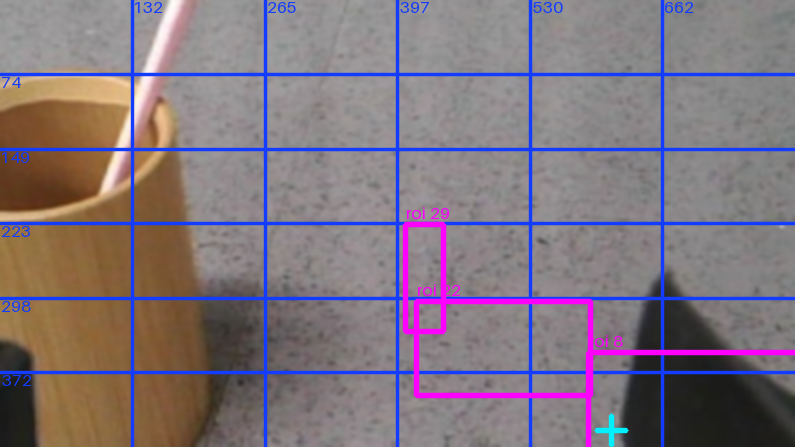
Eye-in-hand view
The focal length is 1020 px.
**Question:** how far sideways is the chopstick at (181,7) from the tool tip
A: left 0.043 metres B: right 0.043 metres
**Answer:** A

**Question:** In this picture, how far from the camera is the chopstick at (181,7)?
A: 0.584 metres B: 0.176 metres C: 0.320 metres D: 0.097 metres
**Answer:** C

